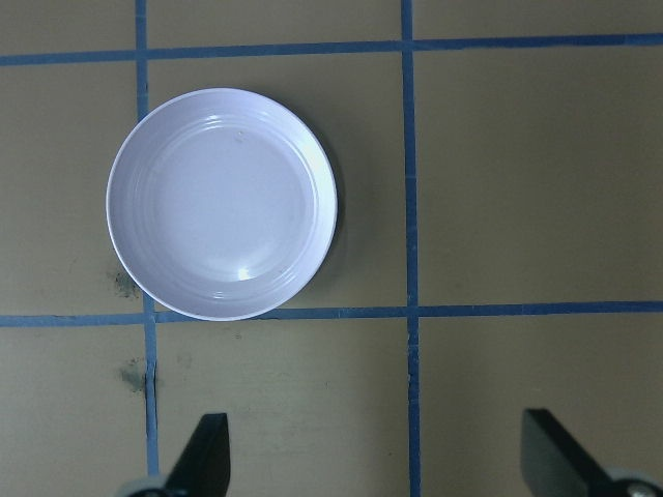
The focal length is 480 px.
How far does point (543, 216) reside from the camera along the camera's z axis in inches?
16.77

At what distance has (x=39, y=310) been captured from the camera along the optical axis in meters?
0.439

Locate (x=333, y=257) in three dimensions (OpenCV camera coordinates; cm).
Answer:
(-0.4, 1.0, 43.1)

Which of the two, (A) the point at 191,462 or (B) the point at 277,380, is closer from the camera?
(A) the point at 191,462

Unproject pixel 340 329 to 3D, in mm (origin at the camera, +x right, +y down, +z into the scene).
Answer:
(3, 76, 432)

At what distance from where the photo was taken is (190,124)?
0.421 m

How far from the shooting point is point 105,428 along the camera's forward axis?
440 millimetres

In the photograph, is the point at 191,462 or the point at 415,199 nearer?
the point at 191,462

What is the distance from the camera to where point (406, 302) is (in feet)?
1.412

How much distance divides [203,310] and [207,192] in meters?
0.105

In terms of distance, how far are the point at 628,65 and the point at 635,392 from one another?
0.957 feet

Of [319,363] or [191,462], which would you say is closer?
[191,462]

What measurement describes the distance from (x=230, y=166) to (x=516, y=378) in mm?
319

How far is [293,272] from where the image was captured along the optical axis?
42.2 centimetres

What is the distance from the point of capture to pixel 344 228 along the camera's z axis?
1.413ft

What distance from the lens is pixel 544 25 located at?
423mm

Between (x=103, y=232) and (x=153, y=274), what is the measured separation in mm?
67

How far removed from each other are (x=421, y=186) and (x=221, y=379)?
0.251m

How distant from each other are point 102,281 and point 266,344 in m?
0.161

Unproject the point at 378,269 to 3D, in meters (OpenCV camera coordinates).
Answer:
(0.037, 0.022, 0.430)

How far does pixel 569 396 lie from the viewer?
428 mm
